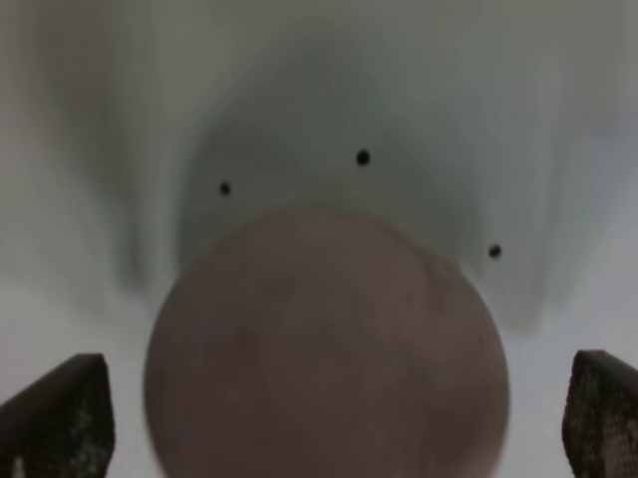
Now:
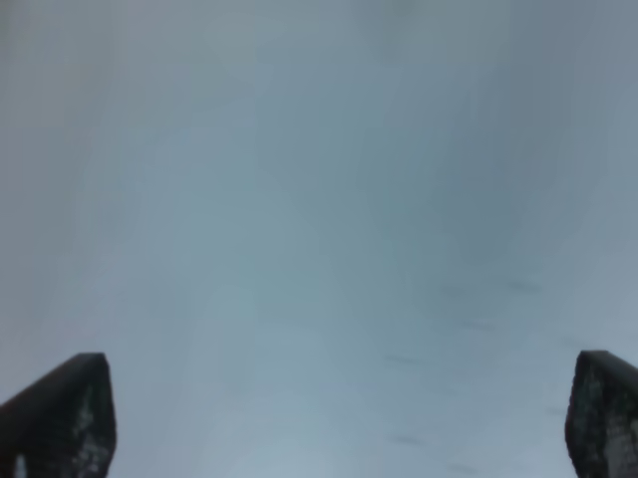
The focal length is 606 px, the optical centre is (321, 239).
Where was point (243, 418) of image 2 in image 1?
out of view
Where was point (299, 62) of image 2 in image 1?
out of view
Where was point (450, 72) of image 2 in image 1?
out of view
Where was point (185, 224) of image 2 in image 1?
out of view
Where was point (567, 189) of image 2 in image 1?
out of view
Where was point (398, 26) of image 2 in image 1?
out of view
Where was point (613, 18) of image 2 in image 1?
out of view
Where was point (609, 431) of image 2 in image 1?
on the gripper
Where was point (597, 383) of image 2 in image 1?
on the gripper
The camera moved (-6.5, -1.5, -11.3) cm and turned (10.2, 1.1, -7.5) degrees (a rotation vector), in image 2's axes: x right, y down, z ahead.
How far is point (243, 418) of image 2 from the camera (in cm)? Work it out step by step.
In image 1: out of view, so can't triangulate
Depth by eye ≈ 25.4 cm
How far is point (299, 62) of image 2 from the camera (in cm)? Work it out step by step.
In image 1: out of view, so can't triangulate
Depth by eye ≈ 22.9 cm
